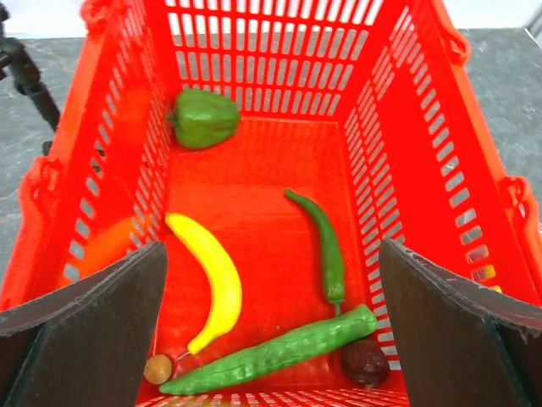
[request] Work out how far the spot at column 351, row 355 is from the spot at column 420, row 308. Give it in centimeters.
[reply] 29.6
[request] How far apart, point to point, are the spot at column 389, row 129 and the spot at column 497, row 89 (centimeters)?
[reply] 40.7
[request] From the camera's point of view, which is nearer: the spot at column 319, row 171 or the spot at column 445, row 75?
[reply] spot at column 445, row 75
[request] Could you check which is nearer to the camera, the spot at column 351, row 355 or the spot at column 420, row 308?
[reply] spot at column 420, row 308
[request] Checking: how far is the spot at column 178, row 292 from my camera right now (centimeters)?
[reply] 42.0
